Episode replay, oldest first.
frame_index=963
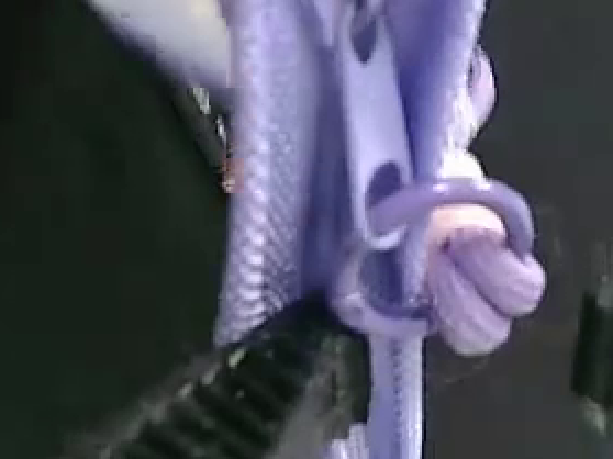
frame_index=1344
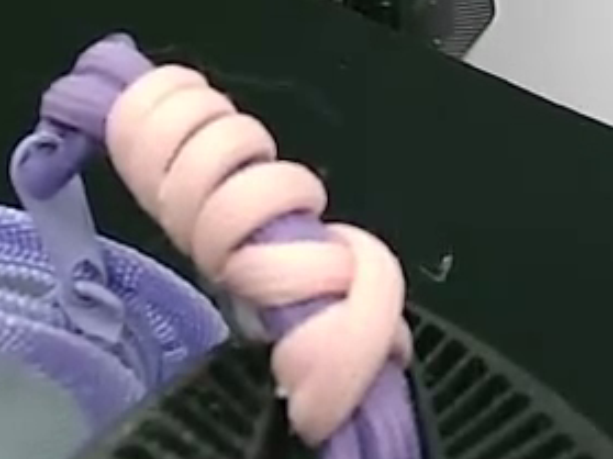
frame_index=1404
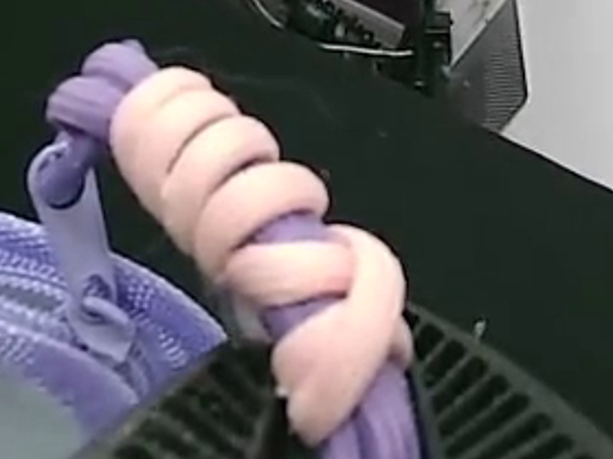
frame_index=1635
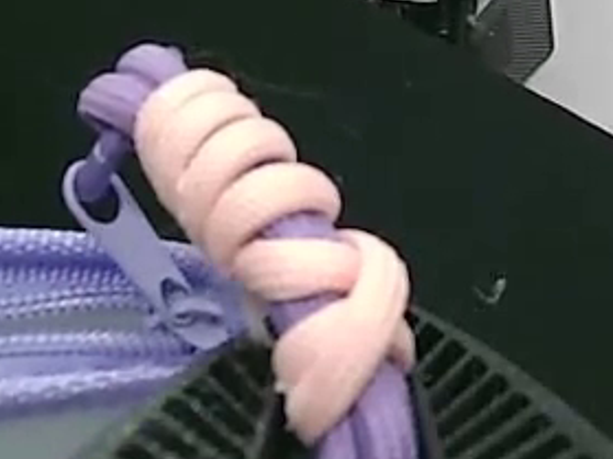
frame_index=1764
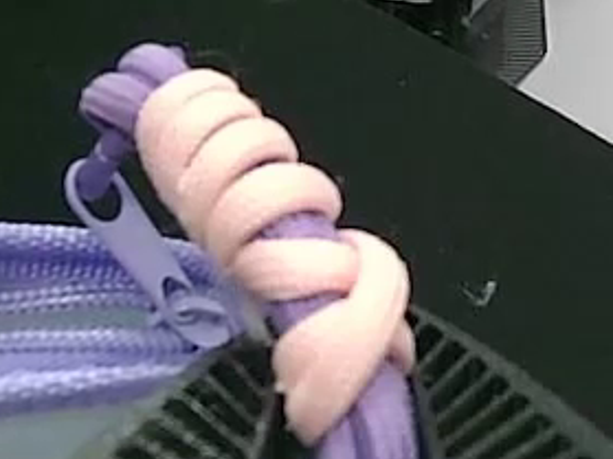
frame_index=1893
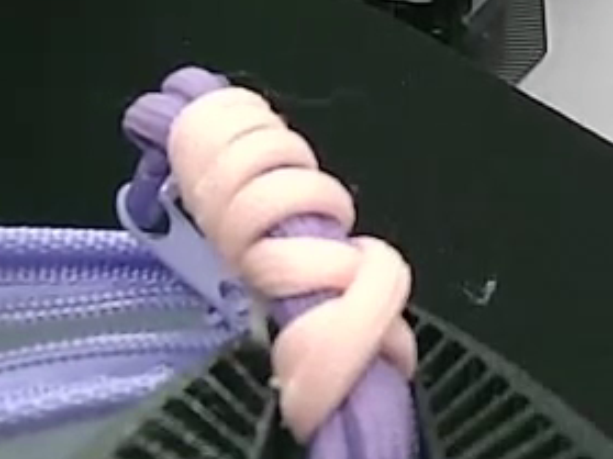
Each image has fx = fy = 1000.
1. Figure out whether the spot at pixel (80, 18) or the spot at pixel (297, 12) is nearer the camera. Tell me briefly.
Pretty sure it's the spot at pixel (80, 18).
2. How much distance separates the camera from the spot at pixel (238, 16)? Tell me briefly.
The depth is 20.4 inches.
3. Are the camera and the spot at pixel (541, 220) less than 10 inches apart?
No.
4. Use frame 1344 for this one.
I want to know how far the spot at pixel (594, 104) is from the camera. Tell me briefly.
It's 43.5 inches away.
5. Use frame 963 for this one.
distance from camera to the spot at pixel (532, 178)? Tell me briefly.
Its depth is about 18.1 inches.
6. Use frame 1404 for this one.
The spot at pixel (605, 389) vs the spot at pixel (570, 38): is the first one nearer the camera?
Yes.
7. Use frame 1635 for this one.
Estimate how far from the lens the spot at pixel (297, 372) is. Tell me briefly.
Estimated at 4.5 inches.
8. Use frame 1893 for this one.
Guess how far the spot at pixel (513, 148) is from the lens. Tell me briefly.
I'd say 22.2 inches.
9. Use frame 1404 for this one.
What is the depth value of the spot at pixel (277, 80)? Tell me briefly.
That's 21.9 inches.
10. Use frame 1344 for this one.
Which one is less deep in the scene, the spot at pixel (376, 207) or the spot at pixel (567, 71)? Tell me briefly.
That's the spot at pixel (376, 207).
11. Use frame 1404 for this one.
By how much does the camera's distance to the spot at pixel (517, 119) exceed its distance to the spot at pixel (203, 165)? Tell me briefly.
It's 51.5 inches farther away.
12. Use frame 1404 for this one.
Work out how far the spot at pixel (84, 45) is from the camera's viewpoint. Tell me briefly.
Maybe 20.0 inches.
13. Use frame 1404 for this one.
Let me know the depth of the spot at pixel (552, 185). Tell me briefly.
About 24.0 inches from the camera.
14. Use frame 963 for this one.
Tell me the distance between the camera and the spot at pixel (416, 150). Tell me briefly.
I'd say 4.7 inches.
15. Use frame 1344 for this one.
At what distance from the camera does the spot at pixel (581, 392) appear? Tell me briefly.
I'd say 19.7 inches.
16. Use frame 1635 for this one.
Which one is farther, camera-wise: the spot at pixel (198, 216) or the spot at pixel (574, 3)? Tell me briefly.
That would be the spot at pixel (574, 3).
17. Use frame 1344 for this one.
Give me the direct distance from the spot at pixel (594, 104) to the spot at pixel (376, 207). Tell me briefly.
It comes to 26.7 inches.
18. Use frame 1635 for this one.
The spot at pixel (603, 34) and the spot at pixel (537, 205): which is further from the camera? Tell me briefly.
That's the spot at pixel (603, 34).
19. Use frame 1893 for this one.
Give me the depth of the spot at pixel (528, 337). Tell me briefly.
The depth is 19.3 inches.
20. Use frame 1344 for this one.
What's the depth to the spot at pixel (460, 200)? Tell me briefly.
21.1 inches or so.
